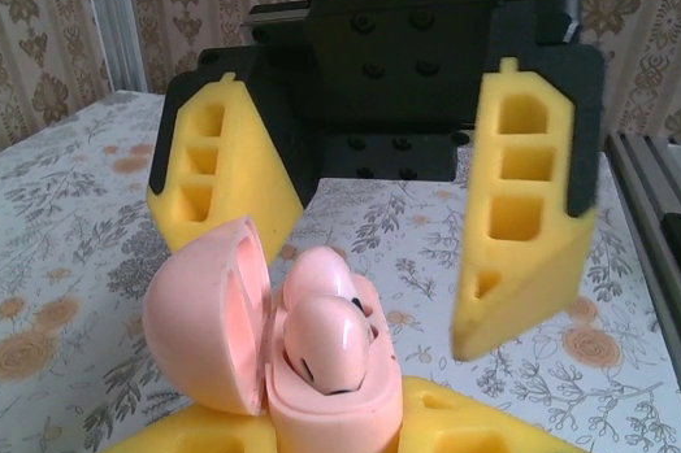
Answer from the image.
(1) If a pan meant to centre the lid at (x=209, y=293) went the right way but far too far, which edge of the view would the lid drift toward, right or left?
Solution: right
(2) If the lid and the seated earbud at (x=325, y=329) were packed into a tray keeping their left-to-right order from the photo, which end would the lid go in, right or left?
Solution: left
